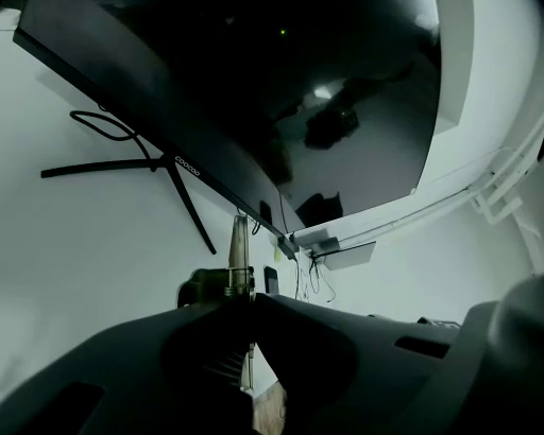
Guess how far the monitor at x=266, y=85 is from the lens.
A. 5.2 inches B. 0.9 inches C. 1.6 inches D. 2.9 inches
A
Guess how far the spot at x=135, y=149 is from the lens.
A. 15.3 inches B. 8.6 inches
B
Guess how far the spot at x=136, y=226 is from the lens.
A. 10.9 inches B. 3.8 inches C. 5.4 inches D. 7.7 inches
D
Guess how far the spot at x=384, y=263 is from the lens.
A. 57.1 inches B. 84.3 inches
A
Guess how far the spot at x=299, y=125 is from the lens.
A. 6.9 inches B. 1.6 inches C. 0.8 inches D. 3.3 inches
A
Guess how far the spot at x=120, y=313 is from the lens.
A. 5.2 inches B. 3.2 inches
A
